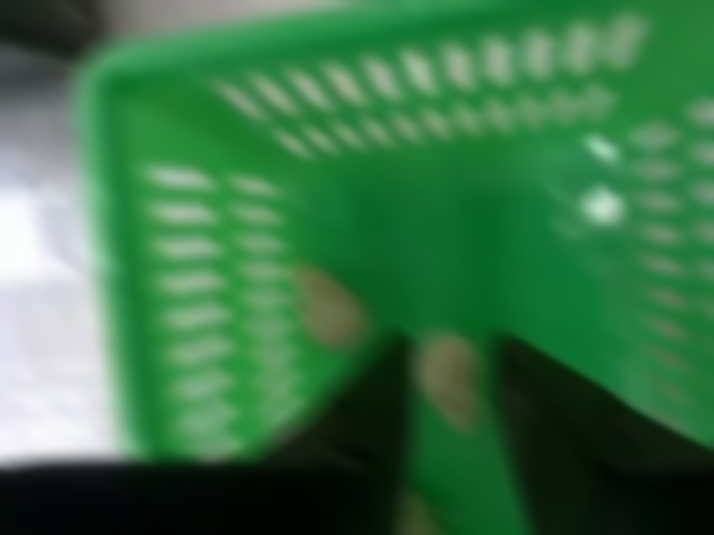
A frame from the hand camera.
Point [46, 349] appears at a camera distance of 16.7 cm.
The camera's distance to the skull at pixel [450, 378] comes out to 12.3 cm.
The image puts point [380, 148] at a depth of 12.4 cm.
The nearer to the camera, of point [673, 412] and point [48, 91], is point [673, 412].
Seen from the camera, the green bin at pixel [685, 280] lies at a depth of 9.4 cm.
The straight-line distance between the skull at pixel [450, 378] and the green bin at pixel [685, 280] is 5.8 cm.
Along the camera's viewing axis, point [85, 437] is 16.6 cm out.
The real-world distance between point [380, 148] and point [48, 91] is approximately 10.6 cm.
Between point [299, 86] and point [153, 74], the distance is 2.4 cm.
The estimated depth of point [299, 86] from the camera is 9.1 cm.
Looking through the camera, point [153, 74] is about 8.6 cm away.
